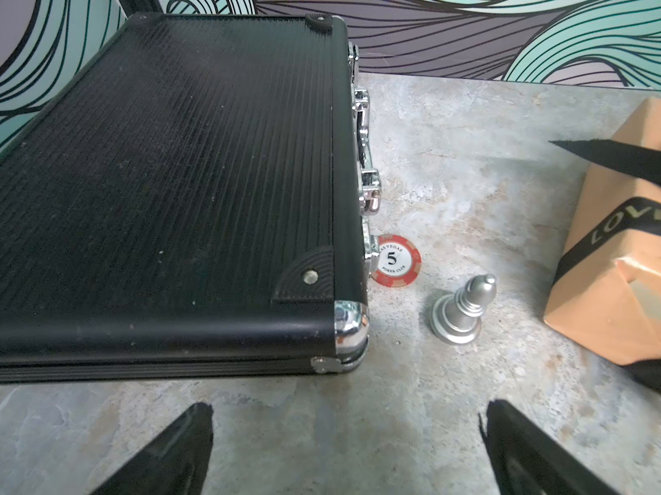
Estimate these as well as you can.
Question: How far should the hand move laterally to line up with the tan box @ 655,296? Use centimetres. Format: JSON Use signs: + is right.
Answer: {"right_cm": 13.5}

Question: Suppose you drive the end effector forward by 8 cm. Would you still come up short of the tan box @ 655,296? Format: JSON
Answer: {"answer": false}

